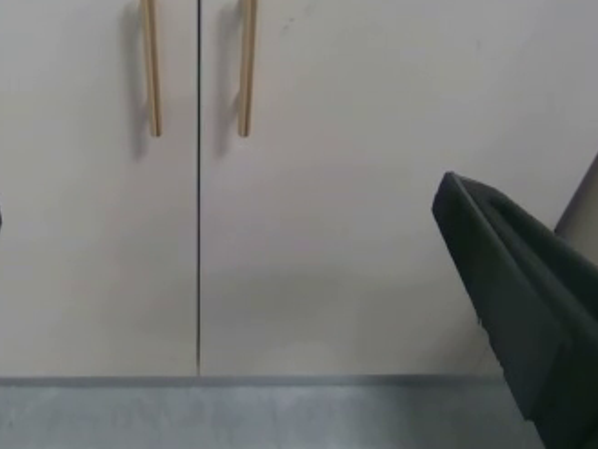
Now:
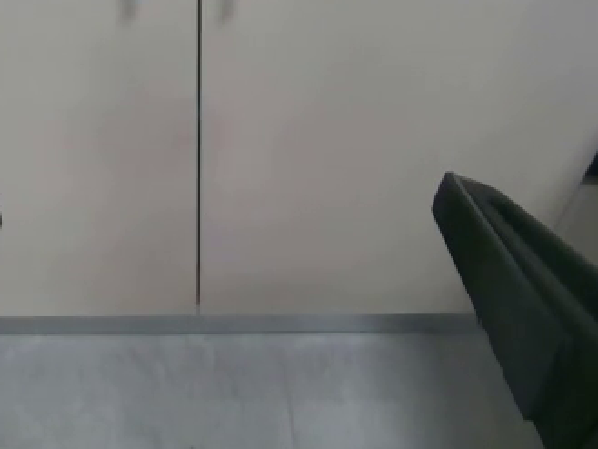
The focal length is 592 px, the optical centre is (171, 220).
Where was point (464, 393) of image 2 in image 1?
[436, 442]
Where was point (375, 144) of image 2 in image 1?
[351, 245]
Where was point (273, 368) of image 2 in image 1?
[266, 418]
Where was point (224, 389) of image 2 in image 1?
[221, 439]
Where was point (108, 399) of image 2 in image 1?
[118, 447]
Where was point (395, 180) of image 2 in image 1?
[369, 272]
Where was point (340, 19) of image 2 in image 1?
[318, 154]
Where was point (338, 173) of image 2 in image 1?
[320, 266]
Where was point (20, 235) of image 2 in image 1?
[42, 313]
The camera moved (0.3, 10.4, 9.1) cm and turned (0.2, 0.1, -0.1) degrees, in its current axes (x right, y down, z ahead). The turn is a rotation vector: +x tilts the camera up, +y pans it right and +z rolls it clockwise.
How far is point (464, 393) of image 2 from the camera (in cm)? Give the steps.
Match in image 1: (436, 442)
Lens distortion: small
With the camera's turn undone = (436, 442) rotated by (-0.2, -0.1, 0.1) degrees = (435, 445)
Shift in y = 445 - 393 = 52 px
Pixels from centre = 445 - 220 = 225 px
Depth = (focal length × move down - pixels from centre × move ahead) / shift = (592 × 10.4 - 225 × 9.1) / 52 = (6156.8 - 2047.5) / 52 = 4109.3 / 52 = 79.0 cm
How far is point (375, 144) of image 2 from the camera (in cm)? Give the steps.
Match in image 1: (351, 245)
Lens distortion: small
With the camera's turn undone = (351, 245) rotated by (-0.2, -0.1, 0.1) degrees = (350, 247)
Shift in y = 247 - 144 = 103 px
Pixels from centre = 247 - 220 = 27 px
Depth = (focal length × move down - pixels from centre × move ahead) / shift = (592 × 10.4 - 27 × 9.1) / 103 = (6156.8 - 245.7) / 103 = 5911.1 / 103 = 57.4 cm
